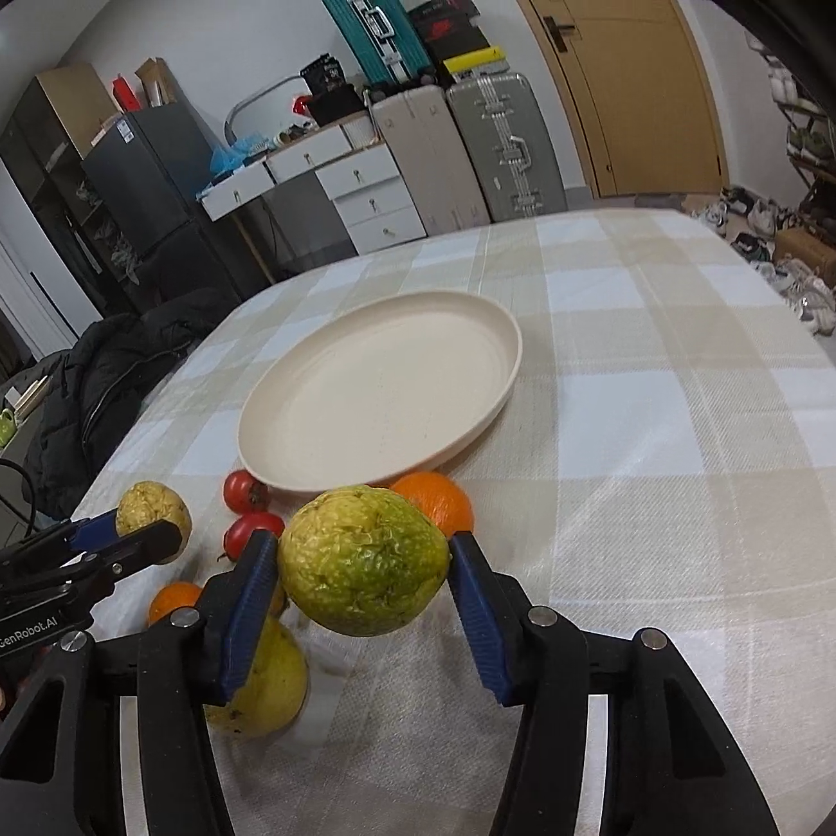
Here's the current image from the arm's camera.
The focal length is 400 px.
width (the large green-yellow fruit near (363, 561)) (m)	0.044
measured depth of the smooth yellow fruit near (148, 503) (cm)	16.6
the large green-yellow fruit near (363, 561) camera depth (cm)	9.6
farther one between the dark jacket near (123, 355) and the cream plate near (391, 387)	dark jacket
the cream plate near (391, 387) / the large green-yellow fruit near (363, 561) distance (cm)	16.1
